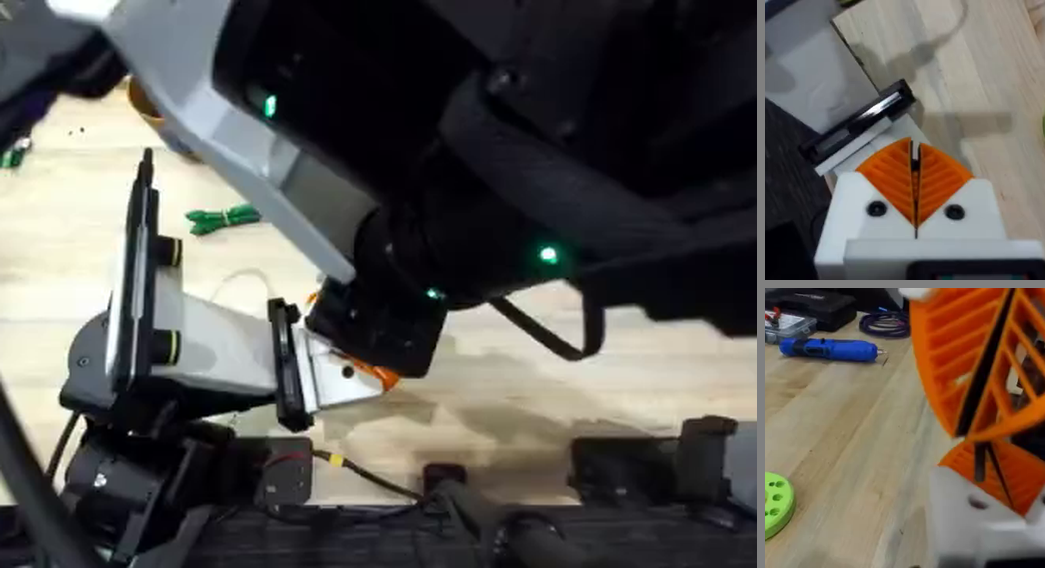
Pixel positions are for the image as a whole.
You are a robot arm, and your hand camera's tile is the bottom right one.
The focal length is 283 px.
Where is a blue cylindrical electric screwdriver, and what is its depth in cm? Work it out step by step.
Position in the image: (828, 348)
Edges: (779, 345), (879, 352)
Size in pixels = sqrt((879 - 779)^2 + (352 - 345)^2) = 100 px
True size ≈ 21.0 cm
Distance = focal length * true size / size in pixels = 283 * 21.0 / 100 = 59.4 cm
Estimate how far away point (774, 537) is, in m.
0.292
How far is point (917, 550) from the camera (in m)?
0.298
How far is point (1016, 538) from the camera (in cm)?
8.8
